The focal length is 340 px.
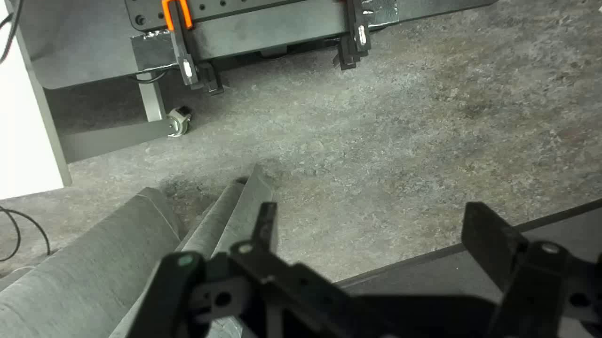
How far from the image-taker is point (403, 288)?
1467 millimetres

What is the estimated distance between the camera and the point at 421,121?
1313mm

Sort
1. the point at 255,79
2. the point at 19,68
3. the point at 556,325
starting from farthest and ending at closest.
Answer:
the point at 255,79, the point at 19,68, the point at 556,325

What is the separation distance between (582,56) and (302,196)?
1.18m

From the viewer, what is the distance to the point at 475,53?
1271mm

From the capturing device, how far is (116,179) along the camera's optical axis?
4.345 ft

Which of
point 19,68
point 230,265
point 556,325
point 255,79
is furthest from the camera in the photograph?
point 255,79

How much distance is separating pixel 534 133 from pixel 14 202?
2053 mm

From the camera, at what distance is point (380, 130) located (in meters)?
1.31

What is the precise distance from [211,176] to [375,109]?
67.0cm

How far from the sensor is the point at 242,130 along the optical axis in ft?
4.23

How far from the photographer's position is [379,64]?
4.136 ft

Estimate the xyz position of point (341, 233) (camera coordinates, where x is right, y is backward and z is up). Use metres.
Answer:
(0.159, -1.391, -0.258)

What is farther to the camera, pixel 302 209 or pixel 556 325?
pixel 302 209

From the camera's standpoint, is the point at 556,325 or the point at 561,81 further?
the point at 561,81

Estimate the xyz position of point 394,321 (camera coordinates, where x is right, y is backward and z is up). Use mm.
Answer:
(21, -79, -35)

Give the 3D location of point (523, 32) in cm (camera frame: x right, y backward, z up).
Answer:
(81.1, -126.3, 50.2)

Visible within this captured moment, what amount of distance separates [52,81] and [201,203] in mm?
929

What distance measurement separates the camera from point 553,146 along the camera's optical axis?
137.1 cm

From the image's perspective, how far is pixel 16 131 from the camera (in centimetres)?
46.9

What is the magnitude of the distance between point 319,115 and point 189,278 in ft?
3.98

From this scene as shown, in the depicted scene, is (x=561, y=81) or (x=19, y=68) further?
(x=561, y=81)

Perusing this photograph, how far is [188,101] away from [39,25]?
0.83m
